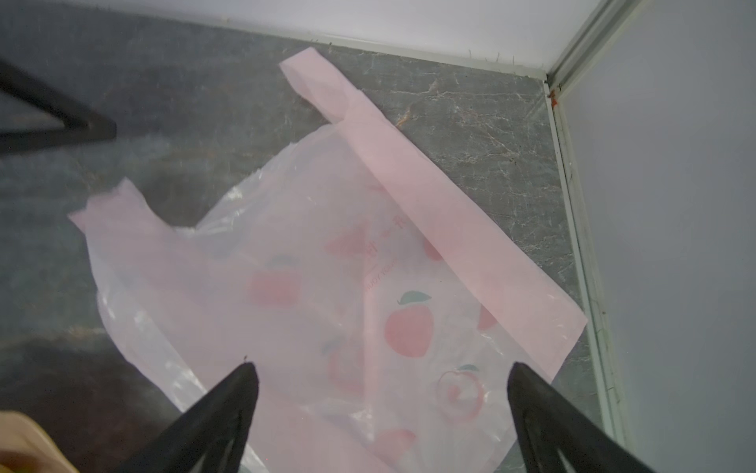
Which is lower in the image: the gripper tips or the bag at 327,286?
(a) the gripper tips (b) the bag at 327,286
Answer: a
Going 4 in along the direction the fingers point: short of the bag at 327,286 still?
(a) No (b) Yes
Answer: b
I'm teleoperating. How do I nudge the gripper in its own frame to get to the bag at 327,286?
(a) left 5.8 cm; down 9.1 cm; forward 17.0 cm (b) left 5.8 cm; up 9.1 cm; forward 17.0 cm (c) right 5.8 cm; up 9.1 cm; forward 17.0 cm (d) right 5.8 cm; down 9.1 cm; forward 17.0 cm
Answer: a
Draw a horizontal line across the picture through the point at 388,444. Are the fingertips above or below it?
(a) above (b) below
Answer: a
